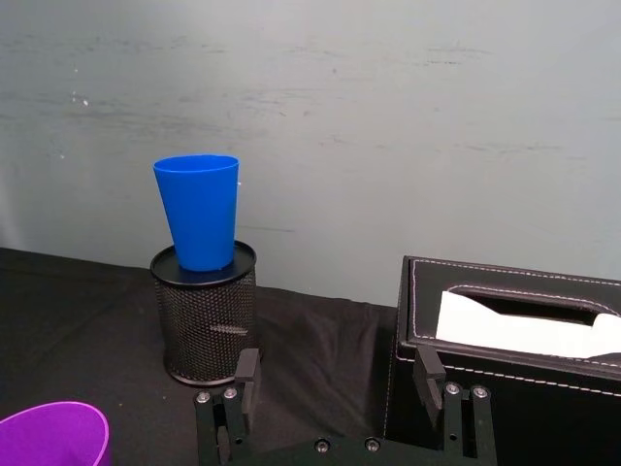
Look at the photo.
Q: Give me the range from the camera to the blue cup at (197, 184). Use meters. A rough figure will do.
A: Roughly 0.26m from the viewpoint.
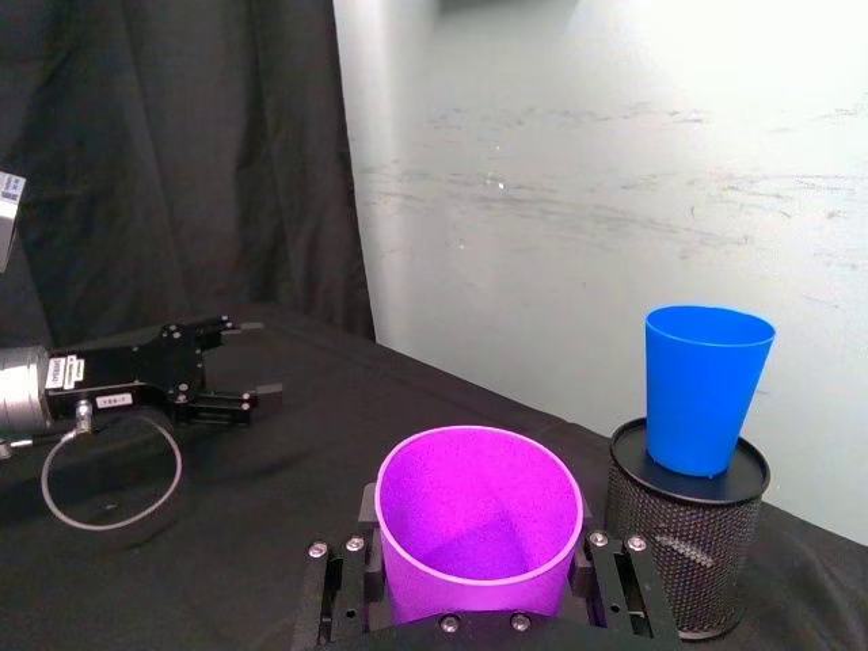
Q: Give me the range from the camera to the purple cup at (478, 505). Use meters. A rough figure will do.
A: Roughly 0.17m from the viewpoint.
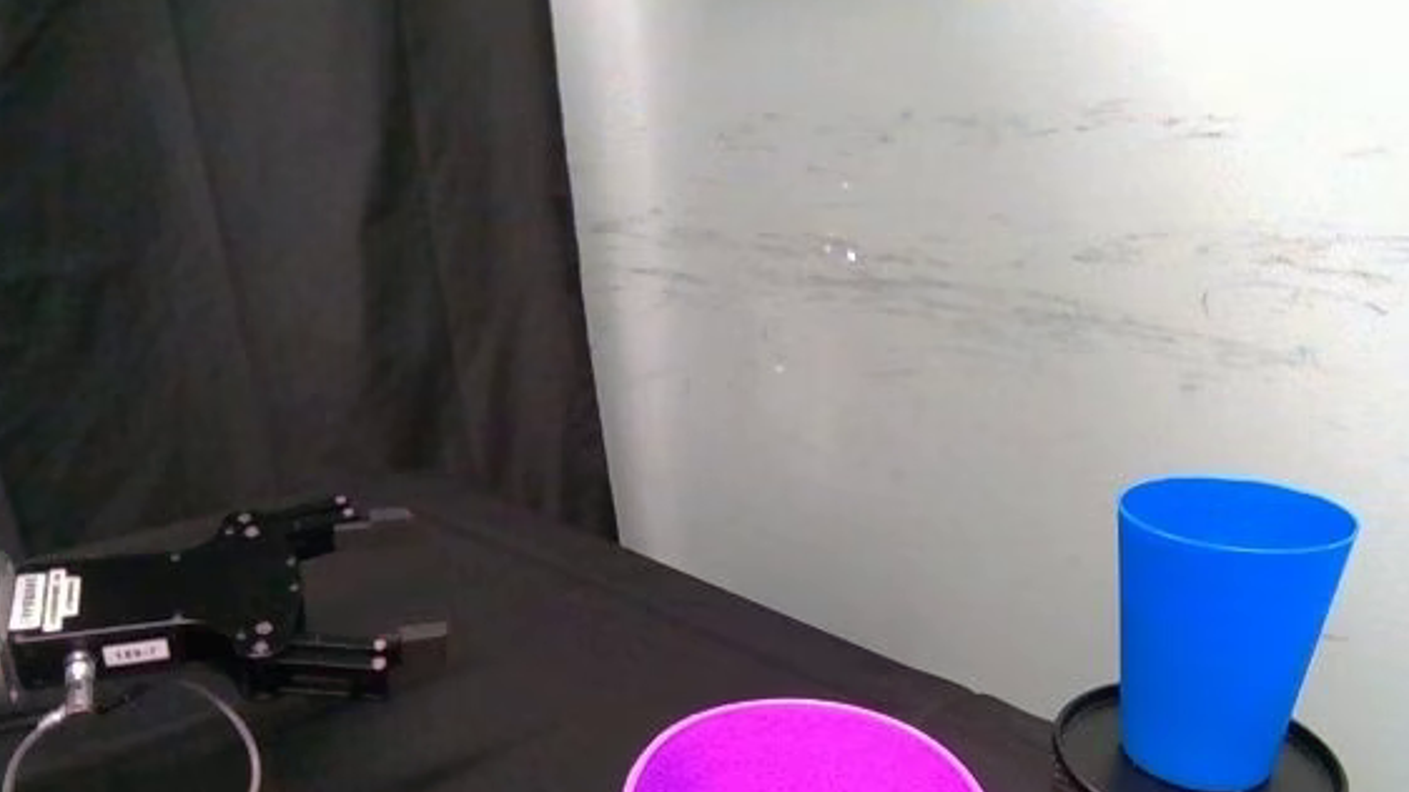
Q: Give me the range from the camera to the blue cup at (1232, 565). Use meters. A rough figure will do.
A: Roughly 0.26m from the viewpoint.
